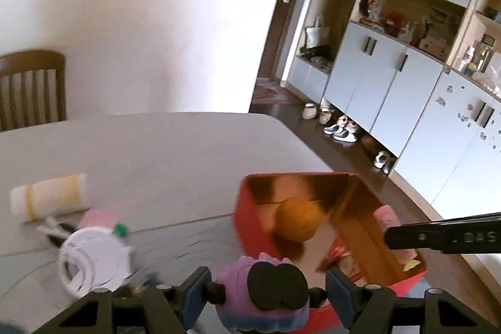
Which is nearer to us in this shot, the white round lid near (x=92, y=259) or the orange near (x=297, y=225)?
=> The white round lid is the nearer one.
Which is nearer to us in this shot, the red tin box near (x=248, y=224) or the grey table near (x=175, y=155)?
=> The red tin box is the nearer one.
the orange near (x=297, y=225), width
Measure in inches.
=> Somewhere near 2 inches.
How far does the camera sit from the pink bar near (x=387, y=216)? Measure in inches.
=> About 9 inches.
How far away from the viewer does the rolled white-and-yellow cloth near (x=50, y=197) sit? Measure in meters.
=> 0.26 meters.
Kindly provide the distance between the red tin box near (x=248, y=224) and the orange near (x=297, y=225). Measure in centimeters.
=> That's roughly 5 centimeters.
